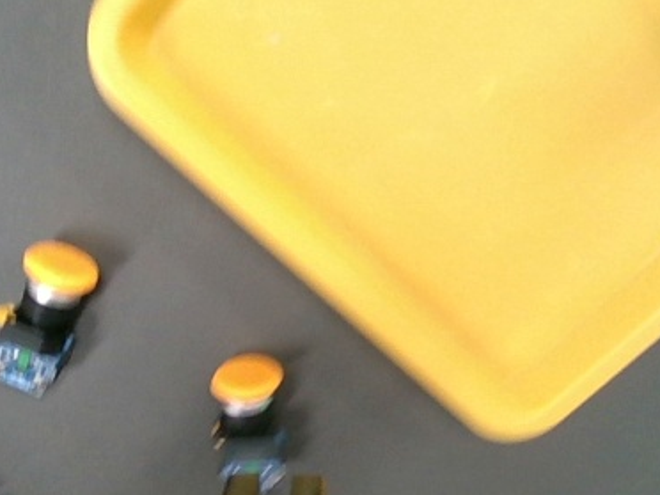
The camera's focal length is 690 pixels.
For the yellow tray near (517,96) to end up at the yellow button near (59,265), does it shift right or left?
Answer:
left
Assuming the yellow tray near (517,96) stays put, should the yellow button near (59,265) be carried down or up in the picture to reach it?
Answer:
up
is the yellow button near (59,265) too wide for a gripper opening of 5 centimetres? Yes or no?
Answer:
no
